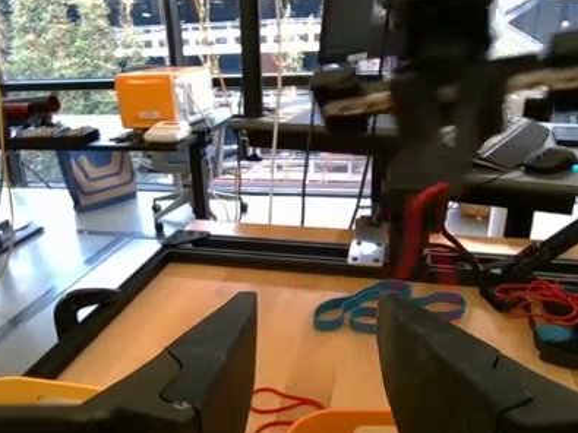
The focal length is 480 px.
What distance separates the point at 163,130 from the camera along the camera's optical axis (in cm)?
202.1

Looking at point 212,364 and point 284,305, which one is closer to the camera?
point 212,364

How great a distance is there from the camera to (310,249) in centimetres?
73.5

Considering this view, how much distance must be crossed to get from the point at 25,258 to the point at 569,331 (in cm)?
292.2

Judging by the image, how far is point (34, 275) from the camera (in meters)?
2.562

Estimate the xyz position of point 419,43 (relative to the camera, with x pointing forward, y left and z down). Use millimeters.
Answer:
(301, -81, -108)

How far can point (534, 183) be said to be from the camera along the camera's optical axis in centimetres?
84.8

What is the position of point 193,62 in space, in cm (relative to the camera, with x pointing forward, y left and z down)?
(345.1, 69.3, -111.9)

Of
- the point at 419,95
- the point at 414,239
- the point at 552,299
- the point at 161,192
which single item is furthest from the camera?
the point at 161,192

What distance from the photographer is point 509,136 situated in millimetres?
1087

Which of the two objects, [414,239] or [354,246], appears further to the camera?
[354,246]

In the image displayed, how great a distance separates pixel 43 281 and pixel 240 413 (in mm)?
2756

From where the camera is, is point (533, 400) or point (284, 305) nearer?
point (533, 400)

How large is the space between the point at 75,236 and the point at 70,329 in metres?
2.713

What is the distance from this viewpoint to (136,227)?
313.3 centimetres

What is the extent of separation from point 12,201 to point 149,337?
10.679 feet

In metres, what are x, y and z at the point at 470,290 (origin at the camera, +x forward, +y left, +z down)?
(0.634, -0.242, 0.099)

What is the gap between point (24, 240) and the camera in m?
2.976

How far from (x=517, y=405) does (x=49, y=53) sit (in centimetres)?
406.6

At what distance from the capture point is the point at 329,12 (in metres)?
0.950

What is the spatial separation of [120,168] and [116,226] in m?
0.517

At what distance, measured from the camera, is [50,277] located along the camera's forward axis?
2.541m

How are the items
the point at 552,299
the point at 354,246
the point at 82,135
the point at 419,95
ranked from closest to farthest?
the point at 419,95 → the point at 552,299 → the point at 354,246 → the point at 82,135
